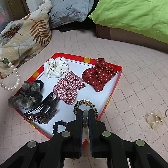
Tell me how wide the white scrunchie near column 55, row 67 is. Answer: approx. 8.3cm
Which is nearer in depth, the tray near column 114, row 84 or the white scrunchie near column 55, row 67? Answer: the tray
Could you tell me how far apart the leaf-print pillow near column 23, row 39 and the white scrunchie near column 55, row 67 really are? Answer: approx. 26.0cm
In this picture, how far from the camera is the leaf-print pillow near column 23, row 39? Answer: approx. 43.5cm
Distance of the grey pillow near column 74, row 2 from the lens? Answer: approx. 42.7cm
